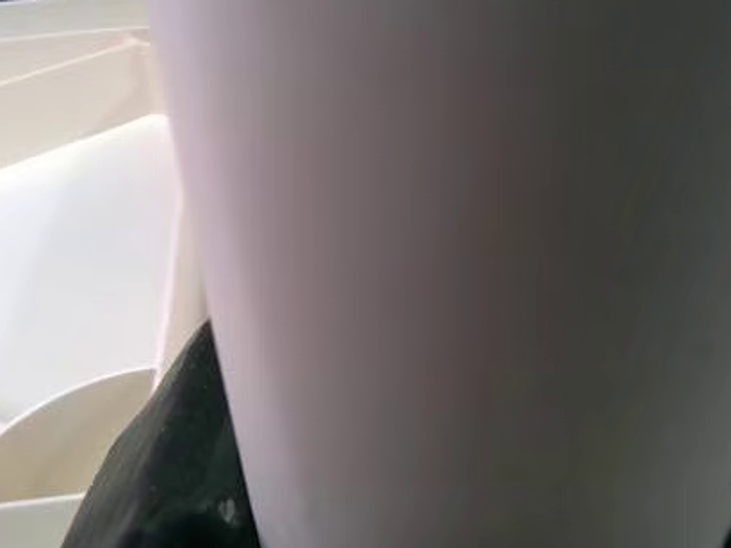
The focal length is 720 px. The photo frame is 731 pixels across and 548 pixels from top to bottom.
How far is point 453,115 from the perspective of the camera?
45mm

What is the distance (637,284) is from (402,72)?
2.2 centimetres

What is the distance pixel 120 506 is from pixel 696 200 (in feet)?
0.165

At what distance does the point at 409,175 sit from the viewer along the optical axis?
0.048 metres

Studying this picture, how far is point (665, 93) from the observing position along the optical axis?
0.142 feet

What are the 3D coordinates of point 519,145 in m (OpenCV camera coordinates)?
(0.010, -0.008, 0.045)

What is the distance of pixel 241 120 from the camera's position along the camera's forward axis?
2.05 inches

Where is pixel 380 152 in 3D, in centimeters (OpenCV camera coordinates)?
(0.1, -0.8, 4.8)

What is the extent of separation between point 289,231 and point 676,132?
28 millimetres

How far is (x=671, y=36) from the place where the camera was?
41mm

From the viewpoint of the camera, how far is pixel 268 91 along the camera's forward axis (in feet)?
0.163

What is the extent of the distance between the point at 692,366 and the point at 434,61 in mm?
31

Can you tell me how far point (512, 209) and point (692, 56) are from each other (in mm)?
14

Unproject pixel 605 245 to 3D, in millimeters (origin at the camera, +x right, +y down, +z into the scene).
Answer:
(16, -2, 48)

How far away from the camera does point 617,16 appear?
41 millimetres

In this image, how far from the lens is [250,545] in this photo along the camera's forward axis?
0.063m

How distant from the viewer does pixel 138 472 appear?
6.3 centimetres
